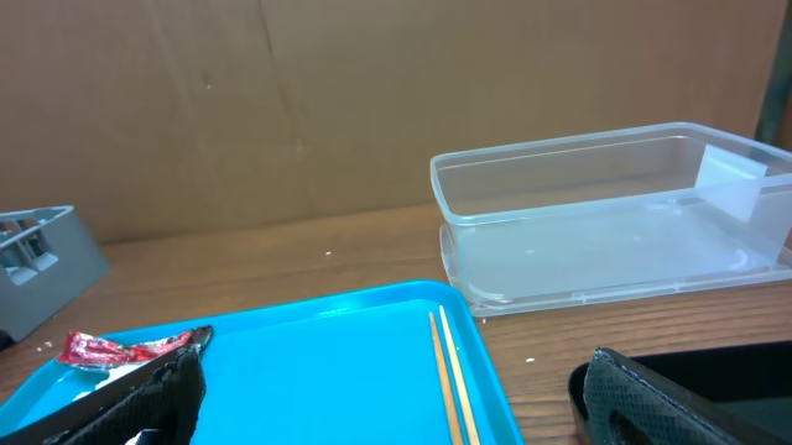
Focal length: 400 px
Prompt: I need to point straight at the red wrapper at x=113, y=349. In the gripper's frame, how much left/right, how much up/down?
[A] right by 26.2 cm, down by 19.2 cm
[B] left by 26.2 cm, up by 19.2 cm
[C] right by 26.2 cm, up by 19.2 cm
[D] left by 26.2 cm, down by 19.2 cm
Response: D

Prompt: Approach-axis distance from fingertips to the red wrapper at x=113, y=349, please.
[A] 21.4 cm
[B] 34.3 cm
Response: A

